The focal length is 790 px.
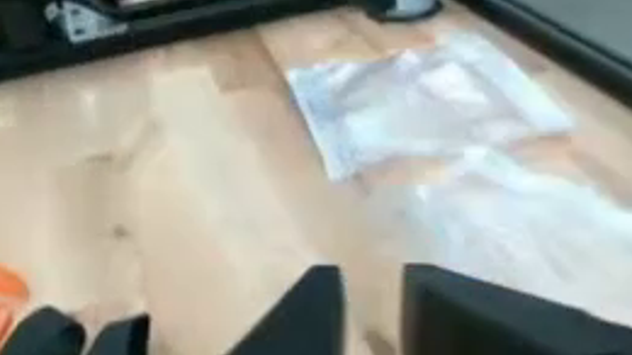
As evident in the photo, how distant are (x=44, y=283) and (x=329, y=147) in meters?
0.19

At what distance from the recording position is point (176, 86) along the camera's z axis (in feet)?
1.97

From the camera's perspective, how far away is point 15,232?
1.475ft

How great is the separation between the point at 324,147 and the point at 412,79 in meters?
0.11

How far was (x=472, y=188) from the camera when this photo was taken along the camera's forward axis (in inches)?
17.35

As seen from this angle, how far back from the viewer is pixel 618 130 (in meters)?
0.48

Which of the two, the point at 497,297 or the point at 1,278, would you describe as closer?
the point at 497,297

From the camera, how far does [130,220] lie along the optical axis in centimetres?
44.9

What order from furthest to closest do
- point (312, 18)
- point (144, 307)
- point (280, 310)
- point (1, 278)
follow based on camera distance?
point (312, 18) → point (1, 278) → point (144, 307) → point (280, 310)

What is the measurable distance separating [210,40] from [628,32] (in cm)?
195.4

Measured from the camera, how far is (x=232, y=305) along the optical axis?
14.80 inches

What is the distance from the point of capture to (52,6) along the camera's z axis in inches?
25.53

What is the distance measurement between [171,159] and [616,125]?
276 mm

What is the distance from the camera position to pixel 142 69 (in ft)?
2.08

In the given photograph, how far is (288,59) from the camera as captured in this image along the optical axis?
62.3 centimetres

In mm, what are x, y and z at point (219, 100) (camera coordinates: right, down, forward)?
(-70, -56, 570)

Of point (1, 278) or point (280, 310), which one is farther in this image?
point (1, 278)

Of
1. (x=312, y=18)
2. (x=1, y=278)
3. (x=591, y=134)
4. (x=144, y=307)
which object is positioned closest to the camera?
(x=144, y=307)

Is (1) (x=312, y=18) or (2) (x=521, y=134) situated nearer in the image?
(2) (x=521, y=134)

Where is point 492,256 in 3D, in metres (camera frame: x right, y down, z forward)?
(0.086, 0.038, 0.389)

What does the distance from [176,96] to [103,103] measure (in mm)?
56

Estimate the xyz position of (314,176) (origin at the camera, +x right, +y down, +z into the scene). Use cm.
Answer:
(-0.1, -0.1, 46.8)

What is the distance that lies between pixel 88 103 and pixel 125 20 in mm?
126
